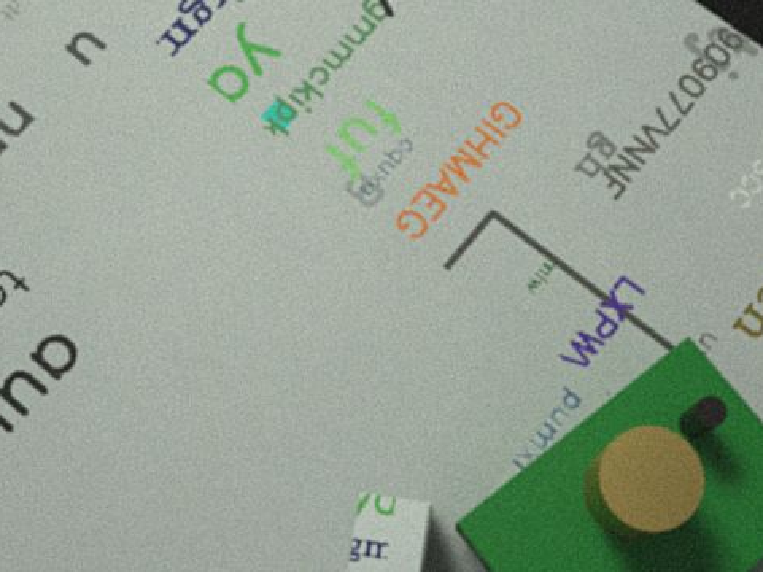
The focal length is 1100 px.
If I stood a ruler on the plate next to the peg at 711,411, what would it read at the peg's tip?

roughly 3 centimeters

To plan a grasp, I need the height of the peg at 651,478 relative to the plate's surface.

roughly 4 centimeters

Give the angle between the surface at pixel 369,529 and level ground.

roughly 0°

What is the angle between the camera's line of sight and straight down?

roughly 16°

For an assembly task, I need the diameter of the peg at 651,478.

roughly 3 centimeters

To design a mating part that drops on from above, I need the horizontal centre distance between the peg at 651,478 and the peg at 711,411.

roughly 3 centimeters

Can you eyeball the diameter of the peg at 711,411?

roughly 1 centimeter

